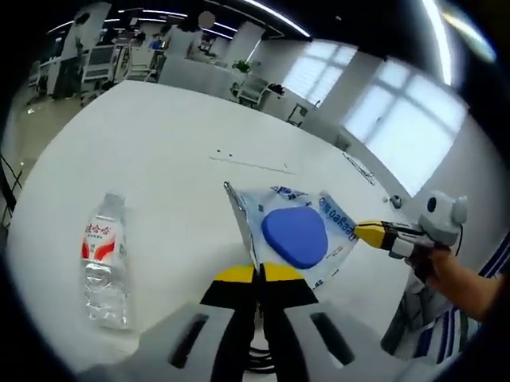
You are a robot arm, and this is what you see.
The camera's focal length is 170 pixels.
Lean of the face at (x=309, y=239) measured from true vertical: 80 degrees
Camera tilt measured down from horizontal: 36 degrees
